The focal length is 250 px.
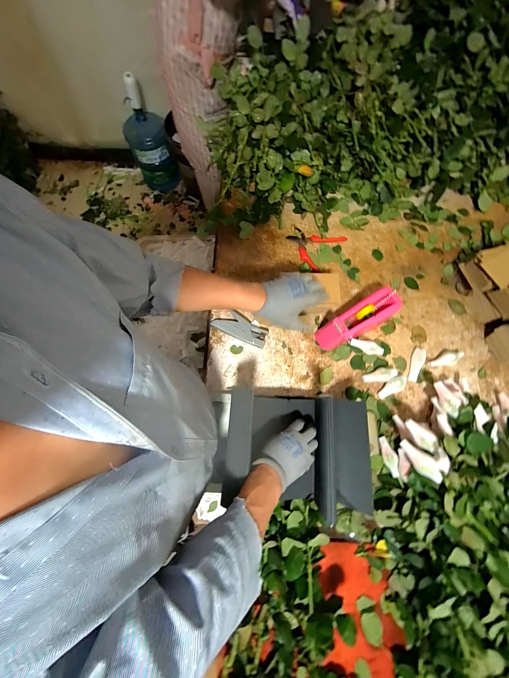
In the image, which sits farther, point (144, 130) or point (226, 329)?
point (144, 130)

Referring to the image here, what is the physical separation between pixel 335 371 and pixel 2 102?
7.785 feet

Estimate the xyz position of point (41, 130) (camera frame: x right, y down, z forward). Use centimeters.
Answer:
(-135.3, -132.7, 156.2)

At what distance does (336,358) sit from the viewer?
26.18 inches

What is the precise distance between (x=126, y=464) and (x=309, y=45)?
1.09 m

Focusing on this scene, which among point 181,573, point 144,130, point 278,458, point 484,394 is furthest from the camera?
point 144,130

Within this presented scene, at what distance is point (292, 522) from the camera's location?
0.52 meters

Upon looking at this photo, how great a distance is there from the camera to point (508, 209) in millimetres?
805

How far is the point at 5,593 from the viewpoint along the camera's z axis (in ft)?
0.44

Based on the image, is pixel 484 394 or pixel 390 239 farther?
pixel 390 239

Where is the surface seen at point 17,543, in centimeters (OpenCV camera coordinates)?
(-13.9, 12.0, 14.4)

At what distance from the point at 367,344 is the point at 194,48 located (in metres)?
1.08

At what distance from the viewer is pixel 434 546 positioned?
0.51m

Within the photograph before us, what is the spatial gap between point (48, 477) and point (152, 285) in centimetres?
28.4

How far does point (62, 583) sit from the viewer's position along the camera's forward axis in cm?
16.1

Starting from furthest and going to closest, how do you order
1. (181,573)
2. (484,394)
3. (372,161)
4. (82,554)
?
(372,161) > (484,394) > (181,573) > (82,554)

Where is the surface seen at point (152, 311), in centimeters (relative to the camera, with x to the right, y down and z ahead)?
(-17.5, -4.8, 42.0)

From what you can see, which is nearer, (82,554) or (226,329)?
(82,554)

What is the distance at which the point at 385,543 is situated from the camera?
55.5 centimetres

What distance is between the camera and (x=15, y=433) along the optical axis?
154 millimetres

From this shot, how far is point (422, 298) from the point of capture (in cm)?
71.6

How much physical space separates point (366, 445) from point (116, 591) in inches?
20.05

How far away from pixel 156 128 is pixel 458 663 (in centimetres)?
214.2
